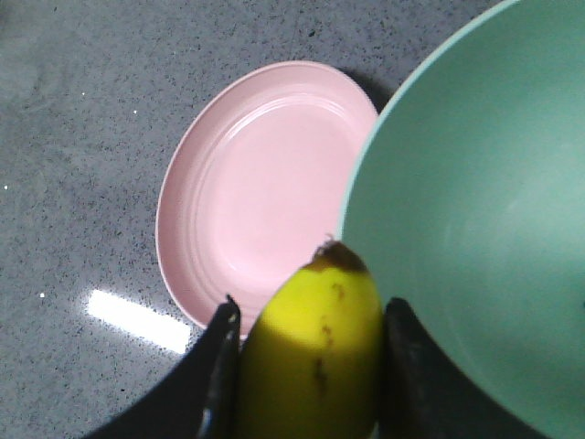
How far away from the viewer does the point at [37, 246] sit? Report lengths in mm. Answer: about 500 mm
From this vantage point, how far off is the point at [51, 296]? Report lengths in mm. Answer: about 455 mm
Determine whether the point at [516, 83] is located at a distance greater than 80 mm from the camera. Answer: yes
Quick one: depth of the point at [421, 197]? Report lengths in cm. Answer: about 21.4 cm
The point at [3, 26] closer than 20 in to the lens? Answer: no
